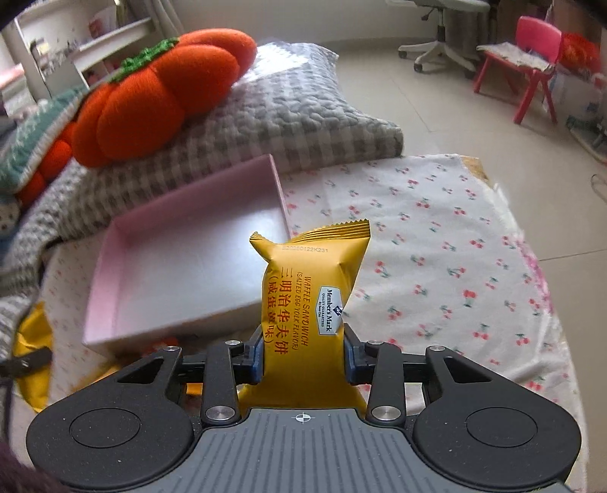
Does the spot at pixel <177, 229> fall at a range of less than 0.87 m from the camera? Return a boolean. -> True
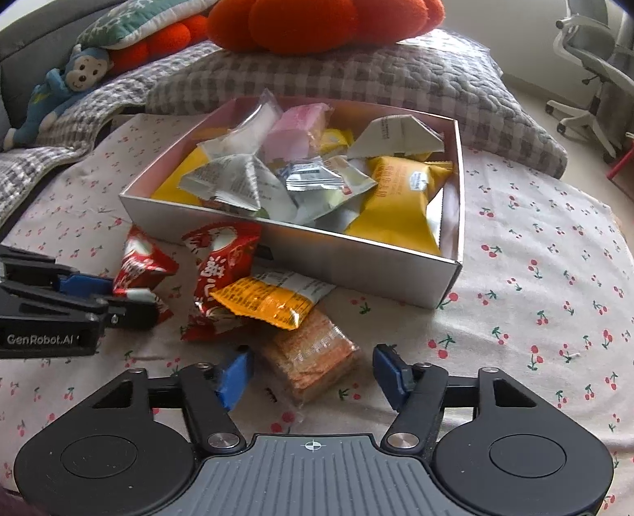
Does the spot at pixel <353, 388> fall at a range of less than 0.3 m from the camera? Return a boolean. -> True
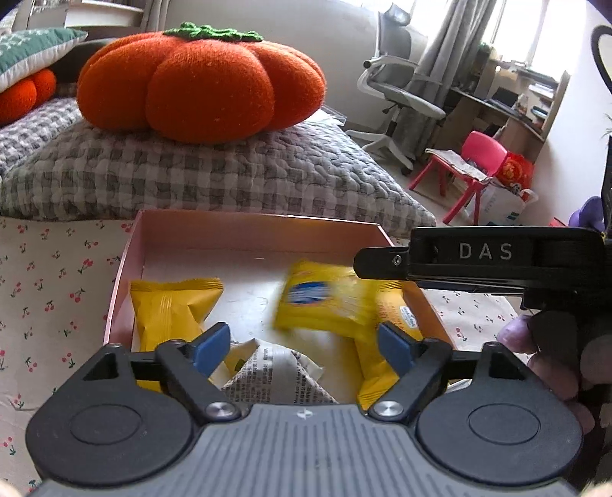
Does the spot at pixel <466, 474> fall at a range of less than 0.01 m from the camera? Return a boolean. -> False
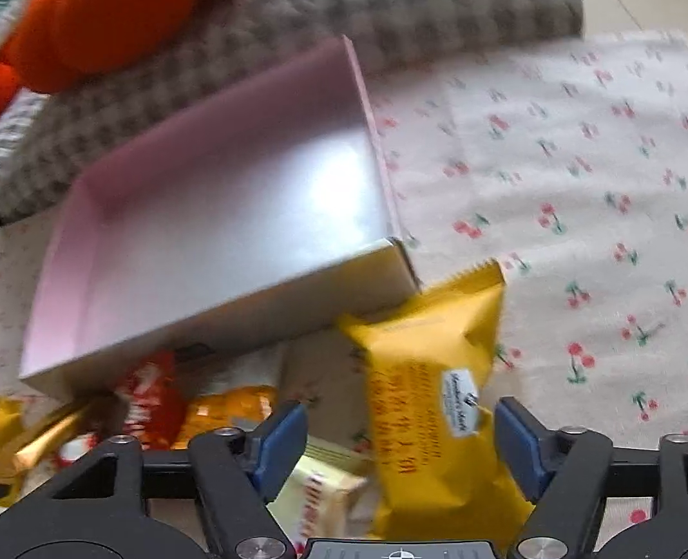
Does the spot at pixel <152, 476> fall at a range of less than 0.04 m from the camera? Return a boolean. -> False
